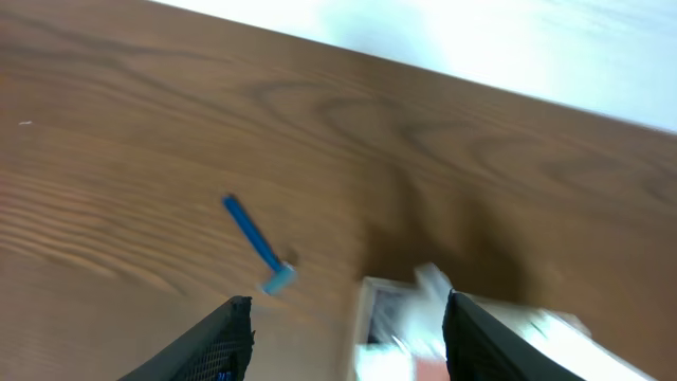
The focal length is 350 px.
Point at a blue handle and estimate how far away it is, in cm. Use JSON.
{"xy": [231, 204], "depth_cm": 38.8}
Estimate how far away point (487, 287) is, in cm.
38.9
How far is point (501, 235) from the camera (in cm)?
41.0
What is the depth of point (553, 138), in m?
0.460
